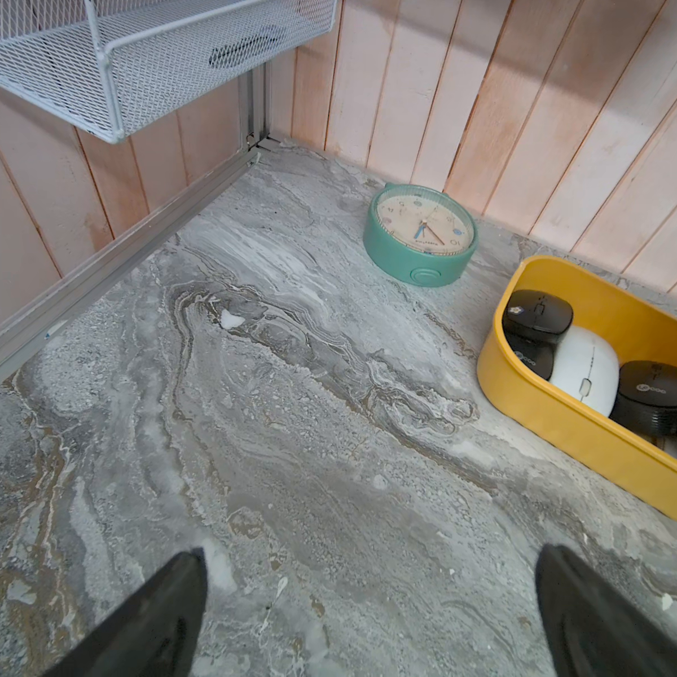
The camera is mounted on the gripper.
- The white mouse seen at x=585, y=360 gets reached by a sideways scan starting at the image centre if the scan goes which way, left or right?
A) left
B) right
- B) right
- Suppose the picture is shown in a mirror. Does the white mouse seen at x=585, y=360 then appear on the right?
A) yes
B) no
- B) no
